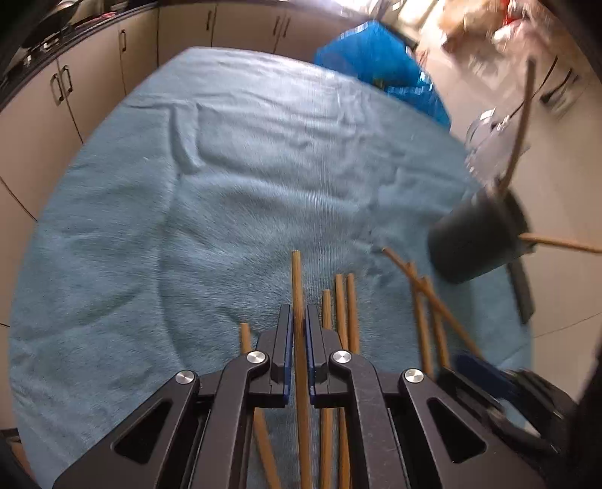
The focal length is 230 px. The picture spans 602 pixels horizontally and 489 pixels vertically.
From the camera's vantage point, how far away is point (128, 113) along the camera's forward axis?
17.4 centimetres

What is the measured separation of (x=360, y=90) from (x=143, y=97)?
0.350m

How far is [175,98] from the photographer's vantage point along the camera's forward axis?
20.1 centimetres

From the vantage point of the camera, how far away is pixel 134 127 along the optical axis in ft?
0.555

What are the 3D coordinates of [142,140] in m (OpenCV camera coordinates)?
(-0.151, -0.107, 0.167)

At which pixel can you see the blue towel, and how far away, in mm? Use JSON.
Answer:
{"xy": [225, 195], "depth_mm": 170}

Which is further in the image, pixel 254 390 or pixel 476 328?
pixel 476 328

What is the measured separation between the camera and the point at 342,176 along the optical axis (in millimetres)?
216

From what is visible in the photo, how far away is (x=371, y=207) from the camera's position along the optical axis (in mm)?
211

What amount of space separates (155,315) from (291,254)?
103mm

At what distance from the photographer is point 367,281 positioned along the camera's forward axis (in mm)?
178

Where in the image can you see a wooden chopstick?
(297,286)

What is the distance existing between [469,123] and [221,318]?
0.898 metres

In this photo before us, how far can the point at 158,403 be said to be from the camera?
0.051 m

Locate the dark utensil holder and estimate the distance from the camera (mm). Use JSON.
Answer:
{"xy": [476, 240], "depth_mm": 160}

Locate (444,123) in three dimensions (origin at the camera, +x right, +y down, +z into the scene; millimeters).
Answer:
(445, -392, 523)

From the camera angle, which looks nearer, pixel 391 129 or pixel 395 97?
pixel 391 129

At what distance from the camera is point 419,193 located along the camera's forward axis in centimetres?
24.8

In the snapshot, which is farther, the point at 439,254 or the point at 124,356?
the point at 439,254

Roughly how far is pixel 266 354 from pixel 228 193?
131 mm
